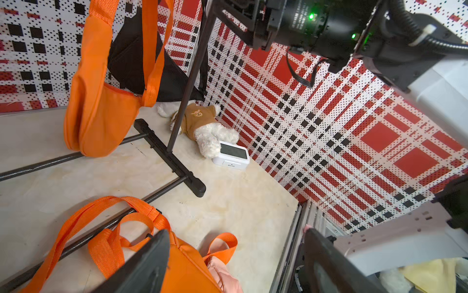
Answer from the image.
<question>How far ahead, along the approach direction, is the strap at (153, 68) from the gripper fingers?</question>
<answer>27.4 centimetres</answer>
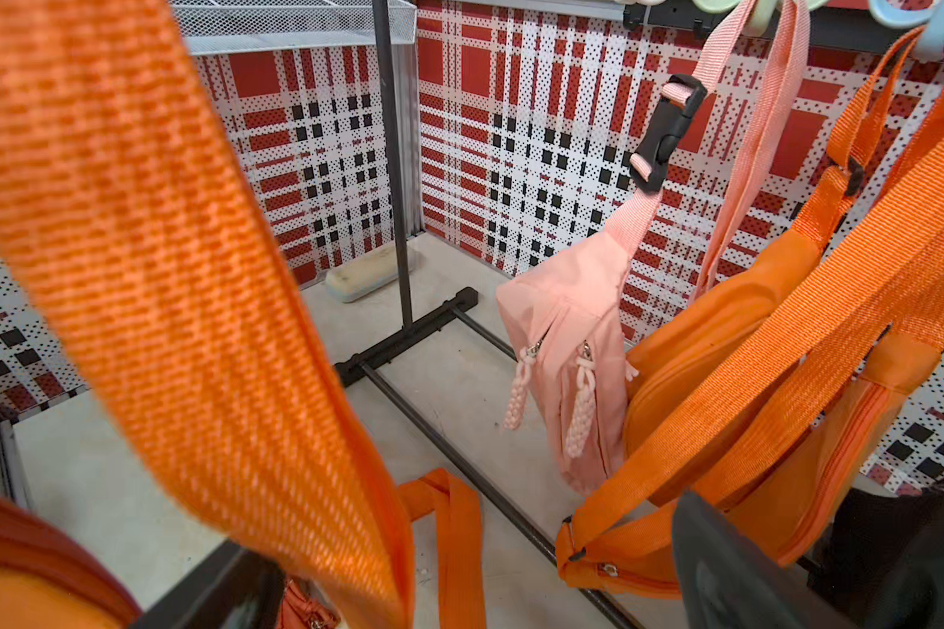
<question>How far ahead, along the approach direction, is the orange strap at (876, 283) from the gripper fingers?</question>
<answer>11.8 centimetres</answer>
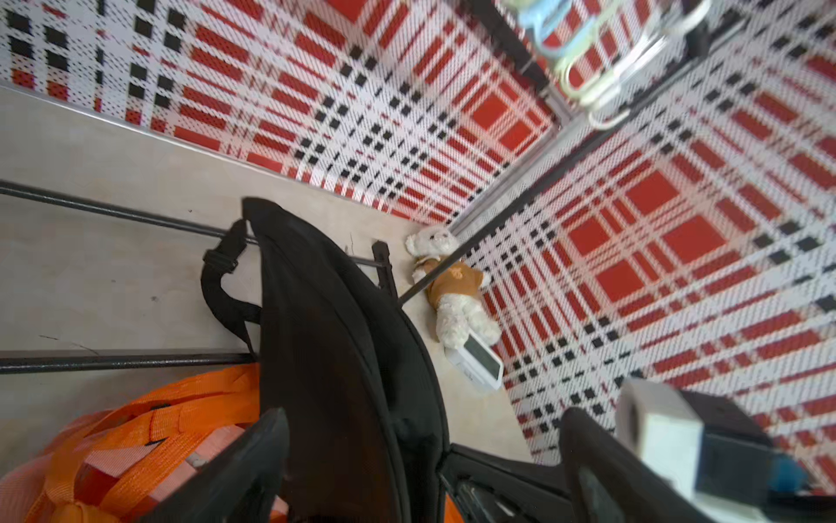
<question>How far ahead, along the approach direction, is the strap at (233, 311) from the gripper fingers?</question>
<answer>25.8 centimetres</answer>
